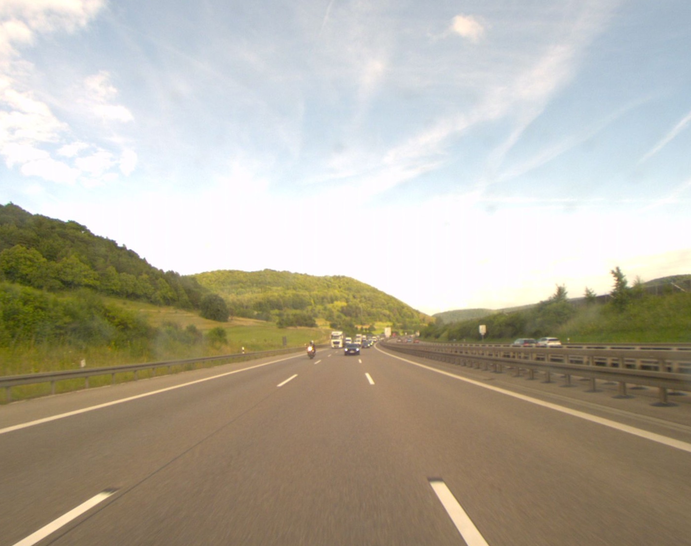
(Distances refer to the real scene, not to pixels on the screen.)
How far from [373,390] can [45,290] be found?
66.9 ft

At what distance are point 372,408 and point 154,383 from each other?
12.4 meters

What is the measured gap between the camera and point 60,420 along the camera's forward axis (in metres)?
9.90

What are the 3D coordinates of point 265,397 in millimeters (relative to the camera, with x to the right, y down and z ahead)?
(-2500, 3873, 13365)

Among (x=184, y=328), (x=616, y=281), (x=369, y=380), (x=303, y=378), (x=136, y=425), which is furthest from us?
(x=616, y=281)

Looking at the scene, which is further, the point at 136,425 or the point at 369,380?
the point at 369,380

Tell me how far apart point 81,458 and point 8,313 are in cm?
2075

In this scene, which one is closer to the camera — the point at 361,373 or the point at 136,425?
the point at 136,425

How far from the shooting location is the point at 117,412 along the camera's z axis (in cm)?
1095

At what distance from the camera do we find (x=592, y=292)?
6839 centimetres

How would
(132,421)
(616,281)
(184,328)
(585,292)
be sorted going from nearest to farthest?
(132,421)
(184,328)
(616,281)
(585,292)

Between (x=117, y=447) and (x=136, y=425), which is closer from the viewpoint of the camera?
(x=117, y=447)

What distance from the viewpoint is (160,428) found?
8663 mm

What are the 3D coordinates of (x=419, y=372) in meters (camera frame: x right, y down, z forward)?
(3.74, 5.07, 22.08)

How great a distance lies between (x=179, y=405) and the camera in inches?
470

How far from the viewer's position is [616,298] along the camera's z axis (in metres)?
57.9

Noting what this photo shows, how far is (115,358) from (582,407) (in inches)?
1049

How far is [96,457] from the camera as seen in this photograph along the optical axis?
646 centimetres

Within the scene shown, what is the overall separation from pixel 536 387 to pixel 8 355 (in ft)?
75.2

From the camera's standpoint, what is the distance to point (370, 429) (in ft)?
26.7

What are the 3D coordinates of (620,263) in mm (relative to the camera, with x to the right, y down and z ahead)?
(35513, -870, 58673)

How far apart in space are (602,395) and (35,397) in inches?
673

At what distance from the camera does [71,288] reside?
3099 centimetres
